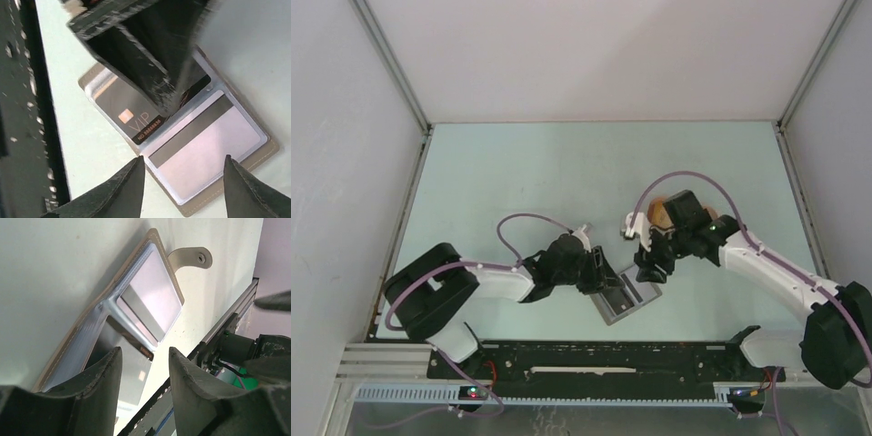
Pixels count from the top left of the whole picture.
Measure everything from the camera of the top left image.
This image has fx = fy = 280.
How far ahead of the fingertips, in the direction they point, is the dark card near (123,116)? Use millimeters.
76 millimetres.
Is 200 millimetres more than the distance from the fingertips to the pale card near (204,148)? True or false?
True.
What's the left-right separation from the fingertips to the dark card near (123,116)? Use millimeters.
Left by 51 millimetres.
